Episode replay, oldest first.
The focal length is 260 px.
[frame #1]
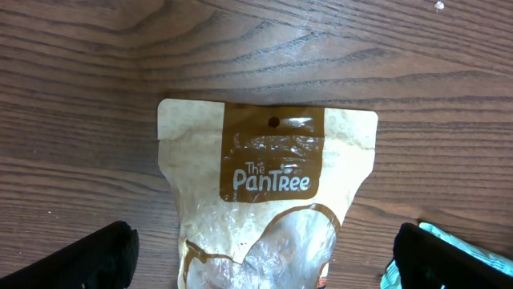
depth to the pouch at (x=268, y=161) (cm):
17.3
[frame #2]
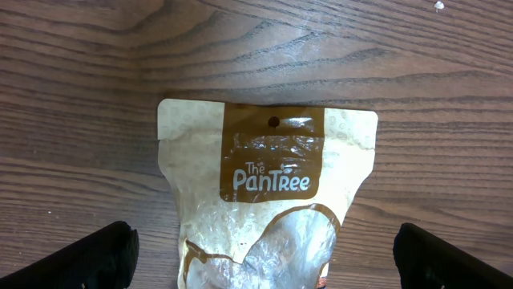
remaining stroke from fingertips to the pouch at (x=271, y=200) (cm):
7.3
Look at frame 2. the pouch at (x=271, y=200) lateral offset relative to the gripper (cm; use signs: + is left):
-1.0
